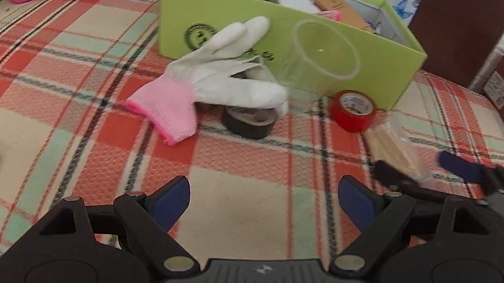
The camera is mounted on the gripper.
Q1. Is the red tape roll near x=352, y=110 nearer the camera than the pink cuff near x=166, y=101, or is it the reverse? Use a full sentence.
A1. Looking at the red tape roll near x=352, y=110 and the pink cuff near x=166, y=101, the camera sits closer to the pink cuff.

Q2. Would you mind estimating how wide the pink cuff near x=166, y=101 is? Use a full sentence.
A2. The width across the pink cuff near x=166, y=101 works out to 4.6 cm.

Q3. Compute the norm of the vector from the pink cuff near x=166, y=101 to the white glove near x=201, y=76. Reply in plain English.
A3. Straight-line distance, the pink cuff near x=166, y=101 to the white glove near x=201, y=76: 3.6 cm.

